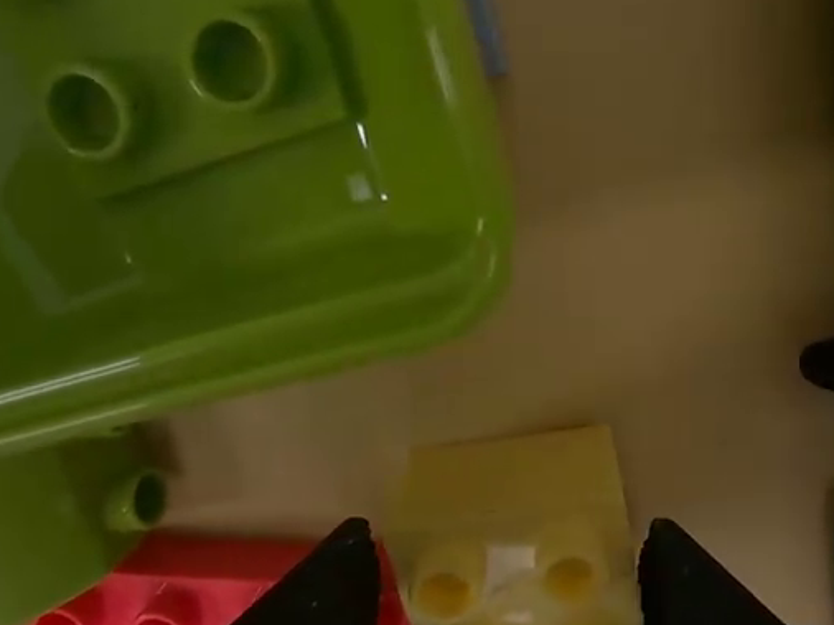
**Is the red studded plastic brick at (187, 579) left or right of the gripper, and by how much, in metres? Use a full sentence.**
The side offset from the fingertips to the red studded plastic brick at (187, 579) works out to 0.049 metres left.

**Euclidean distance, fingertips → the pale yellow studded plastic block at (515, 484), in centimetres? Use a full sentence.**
The distance separating the pale yellow studded plastic block at (515, 484) from the fingertips is 1.5 centimetres.

